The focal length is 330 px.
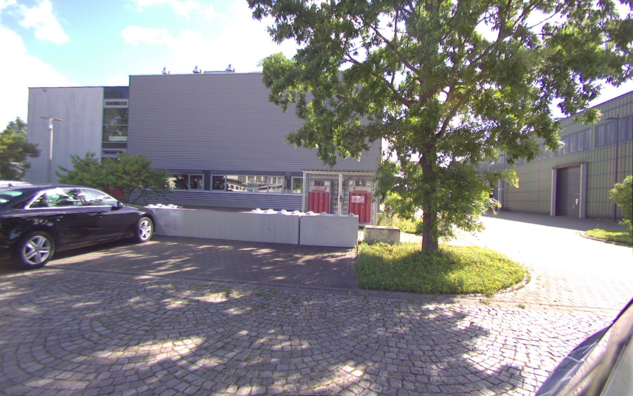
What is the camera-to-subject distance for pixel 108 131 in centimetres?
2330

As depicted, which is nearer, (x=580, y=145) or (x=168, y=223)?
(x=168, y=223)

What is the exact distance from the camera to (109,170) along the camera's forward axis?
16457 mm

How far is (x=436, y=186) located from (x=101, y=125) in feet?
77.5

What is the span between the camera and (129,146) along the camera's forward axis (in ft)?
72.5

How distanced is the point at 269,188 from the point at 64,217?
14835 millimetres

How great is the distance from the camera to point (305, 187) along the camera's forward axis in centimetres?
1375

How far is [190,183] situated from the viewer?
2624cm

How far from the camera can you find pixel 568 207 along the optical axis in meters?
34.5

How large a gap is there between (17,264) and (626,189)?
21182 mm

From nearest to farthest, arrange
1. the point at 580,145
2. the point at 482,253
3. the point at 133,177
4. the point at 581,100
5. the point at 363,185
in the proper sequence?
the point at 581,100 < the point at 482,253 < the point at 363,185 < the point at 133,177 < the point at 580,145

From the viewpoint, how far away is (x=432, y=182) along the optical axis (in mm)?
7033

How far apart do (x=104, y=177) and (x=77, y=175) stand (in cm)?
127

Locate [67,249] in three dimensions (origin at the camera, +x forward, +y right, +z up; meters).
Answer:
(6.47, -4.85, -1.05)

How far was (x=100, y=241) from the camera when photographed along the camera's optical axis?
23.6ft

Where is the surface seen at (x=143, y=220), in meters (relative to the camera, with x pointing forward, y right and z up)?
(8.43, -4.34, -0.66)

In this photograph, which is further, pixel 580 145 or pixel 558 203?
pixel 558 203

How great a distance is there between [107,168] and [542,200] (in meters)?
43.8

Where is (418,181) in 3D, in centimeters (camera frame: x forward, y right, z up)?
(711, 230, 27)

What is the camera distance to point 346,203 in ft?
43.5

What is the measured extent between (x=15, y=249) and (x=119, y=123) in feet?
71.9

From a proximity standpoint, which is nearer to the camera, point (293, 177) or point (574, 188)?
point (293, 177)

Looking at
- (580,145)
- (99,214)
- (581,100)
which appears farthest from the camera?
(580,145)
